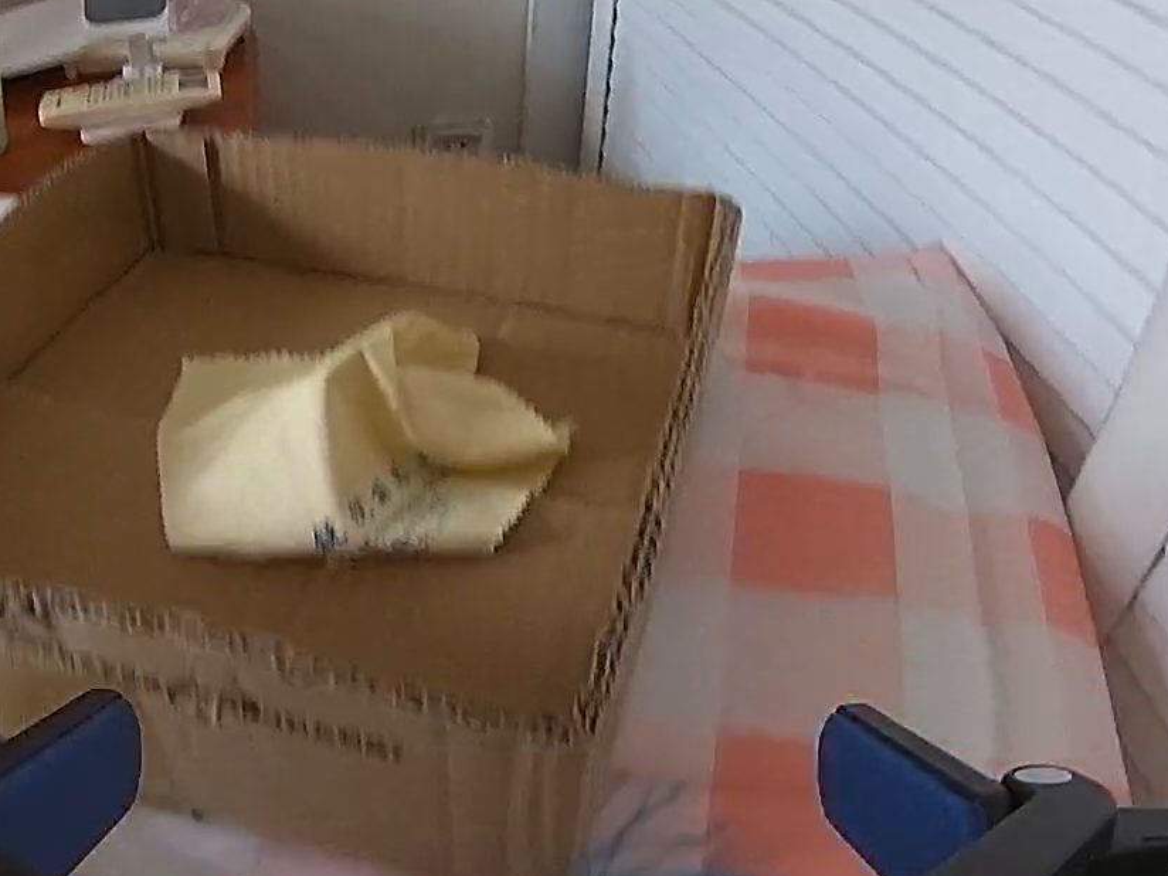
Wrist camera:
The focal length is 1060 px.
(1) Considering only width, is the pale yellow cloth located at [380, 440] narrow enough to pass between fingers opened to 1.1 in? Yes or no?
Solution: no
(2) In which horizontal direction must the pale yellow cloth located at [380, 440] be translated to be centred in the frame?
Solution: right
